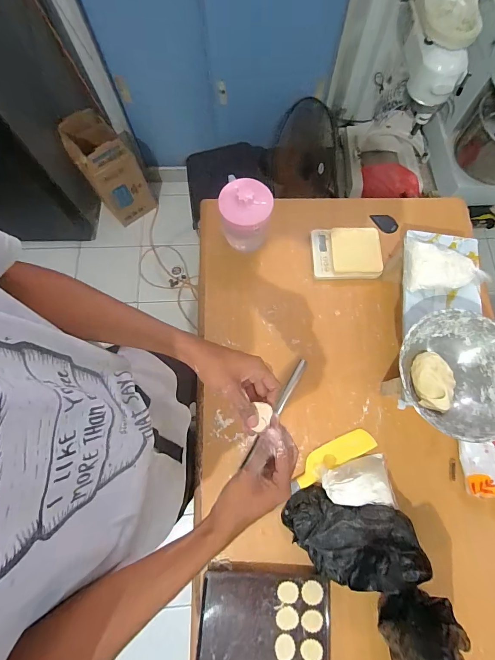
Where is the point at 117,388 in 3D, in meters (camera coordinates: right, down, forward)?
(-0.172, 0.076, 0.459)

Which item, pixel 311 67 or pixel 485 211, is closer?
pixel 311 67

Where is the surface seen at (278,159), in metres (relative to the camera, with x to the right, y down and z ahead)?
(0.136, -0.729, 1.378)

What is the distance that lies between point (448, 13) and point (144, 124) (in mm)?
1305

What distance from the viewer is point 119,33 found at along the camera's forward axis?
1306 millimetres

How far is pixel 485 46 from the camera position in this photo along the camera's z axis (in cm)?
117.6

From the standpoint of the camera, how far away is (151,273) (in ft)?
5.315

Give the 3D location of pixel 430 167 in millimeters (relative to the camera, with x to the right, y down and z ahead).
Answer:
(914, -811, 1559)

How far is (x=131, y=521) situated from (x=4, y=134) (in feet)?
4.575

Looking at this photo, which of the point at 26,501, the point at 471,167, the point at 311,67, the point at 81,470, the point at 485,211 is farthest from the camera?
the point at 485,211

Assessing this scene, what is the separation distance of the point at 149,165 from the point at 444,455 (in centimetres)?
174.4

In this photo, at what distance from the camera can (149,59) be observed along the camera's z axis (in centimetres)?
136.5

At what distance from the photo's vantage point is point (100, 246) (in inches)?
64.76

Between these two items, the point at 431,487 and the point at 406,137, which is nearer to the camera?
the point at 431,487

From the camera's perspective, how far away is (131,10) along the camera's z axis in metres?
1.227

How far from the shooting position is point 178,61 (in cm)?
134.4

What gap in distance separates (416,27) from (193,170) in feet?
3.204

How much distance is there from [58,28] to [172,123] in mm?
514

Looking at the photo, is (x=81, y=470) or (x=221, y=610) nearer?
(x=81, y=470)

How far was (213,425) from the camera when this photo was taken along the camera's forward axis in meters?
0.750

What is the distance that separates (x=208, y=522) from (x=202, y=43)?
1.604 m

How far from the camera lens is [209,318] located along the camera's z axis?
828mm

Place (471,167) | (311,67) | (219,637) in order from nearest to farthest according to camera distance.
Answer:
1. (219,637)
2. (311,67)
3. (471,167)
